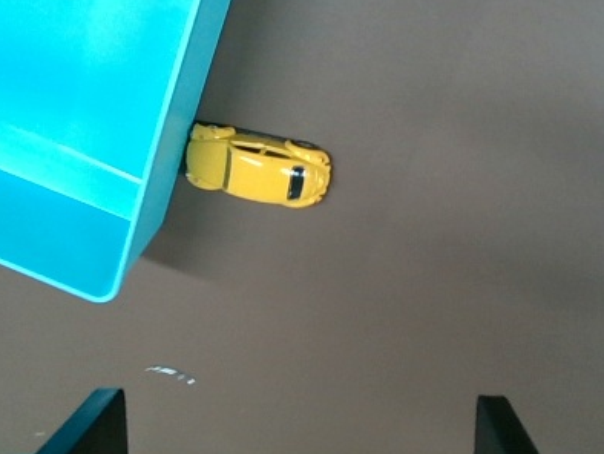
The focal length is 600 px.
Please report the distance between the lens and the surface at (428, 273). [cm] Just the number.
46.3

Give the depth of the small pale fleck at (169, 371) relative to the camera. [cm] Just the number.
53.5

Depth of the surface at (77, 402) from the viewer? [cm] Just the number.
56.4

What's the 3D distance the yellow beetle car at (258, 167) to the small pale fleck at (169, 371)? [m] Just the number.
0.223

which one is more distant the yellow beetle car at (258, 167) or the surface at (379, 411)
surface at (379, 411)

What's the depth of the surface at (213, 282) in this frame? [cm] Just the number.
49.5

